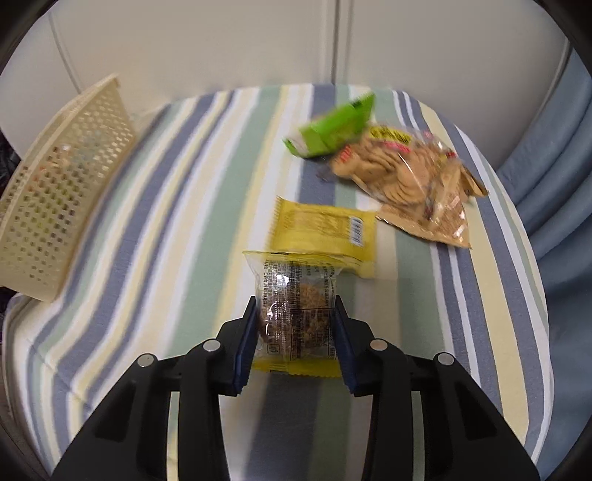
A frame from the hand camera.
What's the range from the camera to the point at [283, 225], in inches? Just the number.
6.6
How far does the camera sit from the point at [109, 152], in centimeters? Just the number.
19.8
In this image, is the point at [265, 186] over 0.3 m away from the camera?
no
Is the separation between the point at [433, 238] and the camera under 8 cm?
no
